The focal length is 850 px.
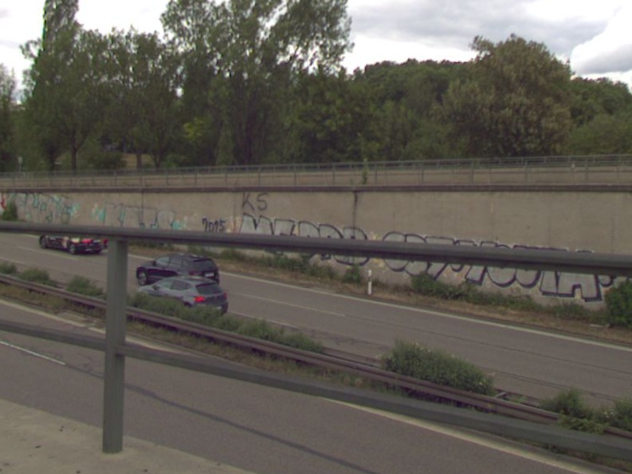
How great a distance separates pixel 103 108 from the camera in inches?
2464

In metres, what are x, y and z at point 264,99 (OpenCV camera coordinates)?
(-3.86, -9.73, 61.52)

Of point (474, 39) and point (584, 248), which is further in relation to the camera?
point (474, 39)

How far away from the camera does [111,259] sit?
47072 millimetres

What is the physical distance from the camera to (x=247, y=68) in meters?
59.1

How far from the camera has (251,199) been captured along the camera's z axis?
45443mm

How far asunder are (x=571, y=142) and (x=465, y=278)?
12716mm

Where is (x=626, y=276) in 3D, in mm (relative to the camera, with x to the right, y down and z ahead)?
(11808, 1397, 33712)

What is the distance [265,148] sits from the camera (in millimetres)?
67586

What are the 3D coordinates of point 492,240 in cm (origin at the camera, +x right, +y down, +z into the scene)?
(746, 10, 3699)

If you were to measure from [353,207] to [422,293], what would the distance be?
5455mm

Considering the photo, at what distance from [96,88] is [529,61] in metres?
31.7

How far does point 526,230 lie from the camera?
35968mm

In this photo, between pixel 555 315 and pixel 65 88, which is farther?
pixel 65 88

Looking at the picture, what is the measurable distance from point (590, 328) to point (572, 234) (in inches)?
148

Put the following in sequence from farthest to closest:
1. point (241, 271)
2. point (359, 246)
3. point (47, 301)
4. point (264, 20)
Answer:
point (264, 20) → point (241, 271) → point (359, 246) → point (47, 301)

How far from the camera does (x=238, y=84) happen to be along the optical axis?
62372 millimetres

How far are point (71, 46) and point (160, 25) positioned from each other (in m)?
8.94

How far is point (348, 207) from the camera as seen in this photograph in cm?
4146

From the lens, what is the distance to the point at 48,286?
33.3m

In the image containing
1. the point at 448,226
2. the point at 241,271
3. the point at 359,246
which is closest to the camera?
the point at 448,226

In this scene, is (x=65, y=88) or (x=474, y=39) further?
(x=65, y=88)

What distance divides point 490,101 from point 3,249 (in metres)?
28.8
